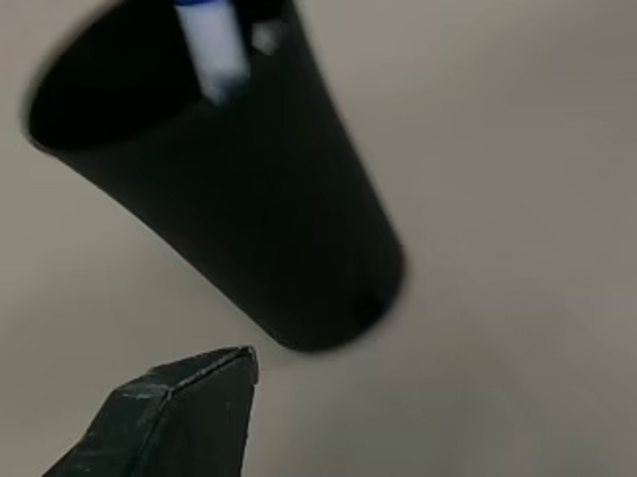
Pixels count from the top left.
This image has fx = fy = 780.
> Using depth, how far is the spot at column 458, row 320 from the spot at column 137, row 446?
Looks like 18.8 centimeters.
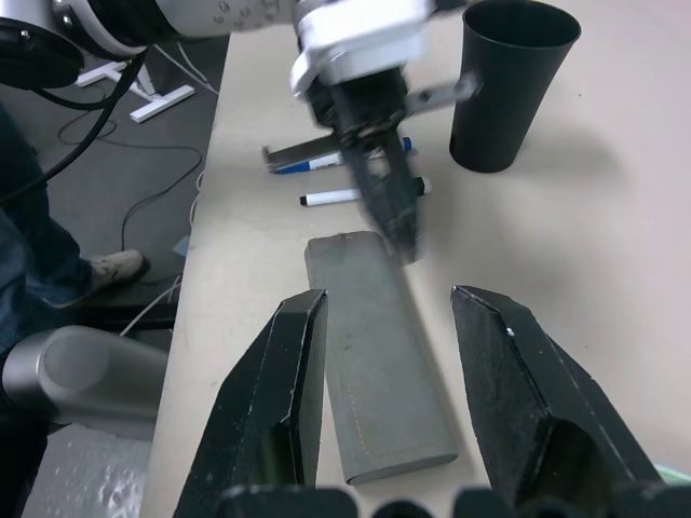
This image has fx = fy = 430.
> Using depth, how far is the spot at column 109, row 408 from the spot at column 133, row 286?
Looks like 73.9 centimeters.
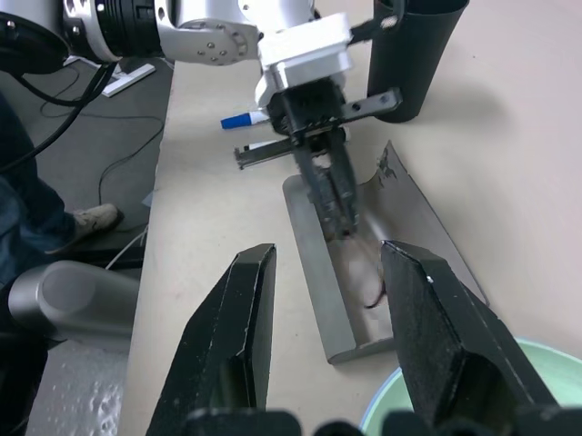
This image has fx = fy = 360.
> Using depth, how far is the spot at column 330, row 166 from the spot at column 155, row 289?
Looks like 16.0 centimeters.
